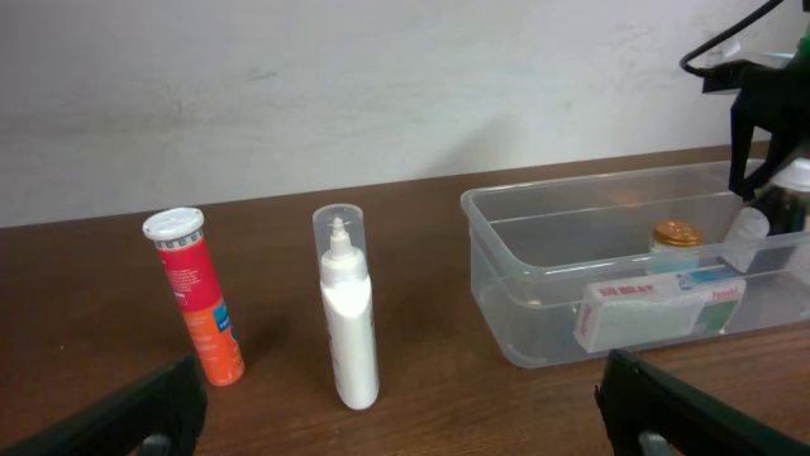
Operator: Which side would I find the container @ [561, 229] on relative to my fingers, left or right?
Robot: Right.
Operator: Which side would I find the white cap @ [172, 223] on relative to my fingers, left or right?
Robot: Left.
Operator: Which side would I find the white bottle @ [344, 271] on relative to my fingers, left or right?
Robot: Left.
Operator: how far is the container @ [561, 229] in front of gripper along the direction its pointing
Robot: 0.285 meters.
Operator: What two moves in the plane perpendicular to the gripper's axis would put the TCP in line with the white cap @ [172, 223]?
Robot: Left by 0.142 meters, down by 0.035 meters.
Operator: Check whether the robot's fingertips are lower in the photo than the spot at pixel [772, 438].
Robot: No.
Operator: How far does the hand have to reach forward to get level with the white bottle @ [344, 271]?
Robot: 0.133 meters.
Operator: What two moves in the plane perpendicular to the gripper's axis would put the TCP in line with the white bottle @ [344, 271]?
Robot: Left by 0.035 meters, down by 0.056 meters.
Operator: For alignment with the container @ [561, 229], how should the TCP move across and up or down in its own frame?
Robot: Right by 0.150 meters, down by 0.103 meters.
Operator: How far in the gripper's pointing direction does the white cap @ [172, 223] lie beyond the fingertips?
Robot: 0.155 meters.
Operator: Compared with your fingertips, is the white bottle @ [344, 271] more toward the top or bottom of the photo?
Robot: Top.
